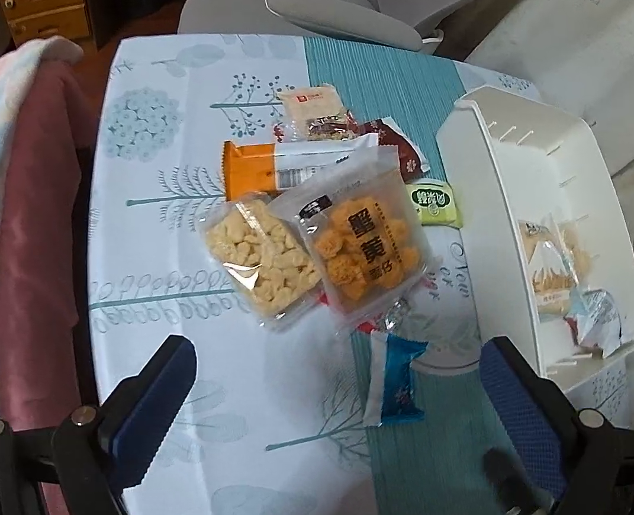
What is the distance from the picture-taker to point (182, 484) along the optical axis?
0.235m

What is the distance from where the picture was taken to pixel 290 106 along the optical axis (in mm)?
342

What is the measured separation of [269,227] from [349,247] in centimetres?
6.5

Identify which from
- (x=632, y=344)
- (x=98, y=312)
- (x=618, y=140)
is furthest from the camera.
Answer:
(x=618, y=140)

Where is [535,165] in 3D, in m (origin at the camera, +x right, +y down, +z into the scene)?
(0.313, -0.130, 0.444)

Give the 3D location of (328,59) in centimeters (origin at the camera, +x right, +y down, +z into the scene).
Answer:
(1.1, -23.6, 39.1)

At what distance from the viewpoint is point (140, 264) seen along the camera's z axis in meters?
0.275

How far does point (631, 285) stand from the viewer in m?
0.343

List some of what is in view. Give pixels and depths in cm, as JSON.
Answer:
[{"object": "orange-cracker pack", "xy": [366, 247], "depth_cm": 26.4}, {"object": "white bin", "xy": [491, 192], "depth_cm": 30.7}, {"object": "blue packet", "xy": [394, 383], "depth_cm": 28.4}, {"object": "green packet", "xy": [434, 201], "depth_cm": 35.1}, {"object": "pale-cracker pack", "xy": [260, 264], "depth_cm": 27.5}]

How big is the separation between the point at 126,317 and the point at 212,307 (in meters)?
0.073

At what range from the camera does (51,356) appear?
1.396 feet

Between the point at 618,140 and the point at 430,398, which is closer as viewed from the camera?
the point at 430,398

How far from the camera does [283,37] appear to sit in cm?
38.3

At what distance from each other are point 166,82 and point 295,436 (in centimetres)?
35.9

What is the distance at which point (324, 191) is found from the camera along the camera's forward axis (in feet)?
0.844

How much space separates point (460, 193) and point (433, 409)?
0.220m

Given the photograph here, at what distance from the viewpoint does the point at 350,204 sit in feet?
0.842

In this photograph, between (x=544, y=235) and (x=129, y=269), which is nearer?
(x=129, y=269)
